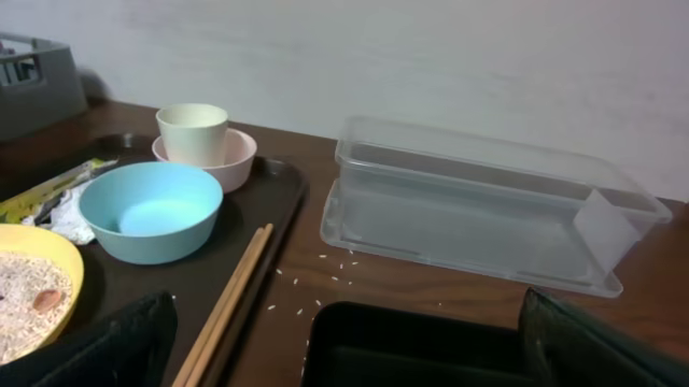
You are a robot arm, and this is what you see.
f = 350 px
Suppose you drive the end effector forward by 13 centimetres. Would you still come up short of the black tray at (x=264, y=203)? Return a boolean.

true

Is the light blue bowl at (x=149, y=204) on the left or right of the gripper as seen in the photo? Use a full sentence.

In this image, the light blue bowl at (x=149, y=204) sits on the gripper's left.

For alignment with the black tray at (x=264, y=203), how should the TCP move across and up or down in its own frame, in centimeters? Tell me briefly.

Move 9.4 centimetres to the left and 11.4 centimetres down.

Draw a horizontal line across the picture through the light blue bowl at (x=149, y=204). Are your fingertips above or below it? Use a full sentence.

In the picture, the fingertips are below the light blue bowl at (x=149, y=204).

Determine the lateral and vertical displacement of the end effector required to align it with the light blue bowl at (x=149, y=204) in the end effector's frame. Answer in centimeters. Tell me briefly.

Go 20.0 centimetres to the left and 9.0 centimetres down.

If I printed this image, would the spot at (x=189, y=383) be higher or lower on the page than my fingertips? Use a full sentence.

The spot at (x=189, y=383) is lower in the image.

